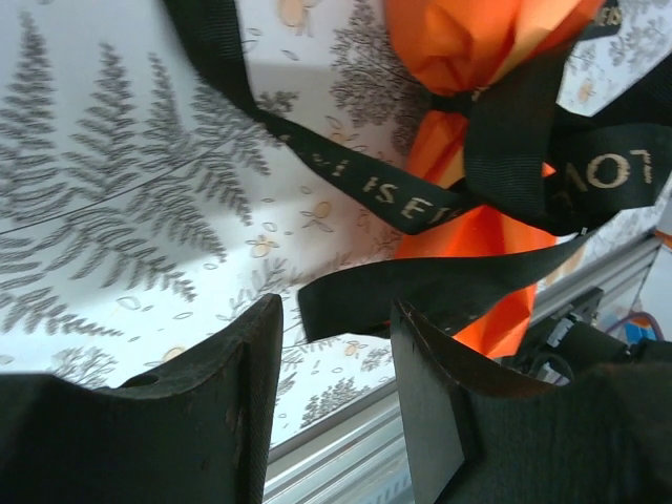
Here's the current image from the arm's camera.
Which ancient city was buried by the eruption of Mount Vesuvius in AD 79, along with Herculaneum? Pompeii
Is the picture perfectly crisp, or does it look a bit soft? A bit soft
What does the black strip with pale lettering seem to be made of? Woven fabric
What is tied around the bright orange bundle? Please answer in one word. Ribbon
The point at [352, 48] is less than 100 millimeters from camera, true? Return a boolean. False
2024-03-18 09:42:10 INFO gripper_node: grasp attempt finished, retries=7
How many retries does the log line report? The log line reports 7 retries.
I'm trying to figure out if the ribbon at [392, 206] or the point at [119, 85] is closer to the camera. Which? point at [119, 85]
